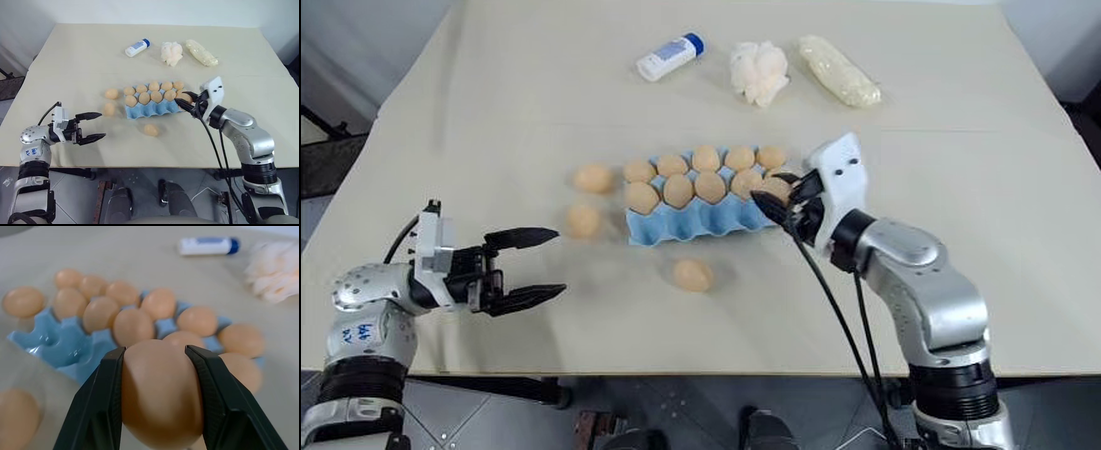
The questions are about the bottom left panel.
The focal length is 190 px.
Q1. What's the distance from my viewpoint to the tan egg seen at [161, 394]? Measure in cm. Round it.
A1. Depth: 7 cm.

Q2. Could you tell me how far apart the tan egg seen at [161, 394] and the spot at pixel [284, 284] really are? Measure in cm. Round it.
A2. I'd say 34 cm.

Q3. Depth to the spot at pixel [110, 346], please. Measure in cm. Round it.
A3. It's about 20 cm away.

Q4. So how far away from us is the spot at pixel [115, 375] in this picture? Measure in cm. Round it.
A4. That's 7 cm.

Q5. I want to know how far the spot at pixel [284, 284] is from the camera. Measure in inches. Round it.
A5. The camera is 12 in from the spot at pixel [284, 284].

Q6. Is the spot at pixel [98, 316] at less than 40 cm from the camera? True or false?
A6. true

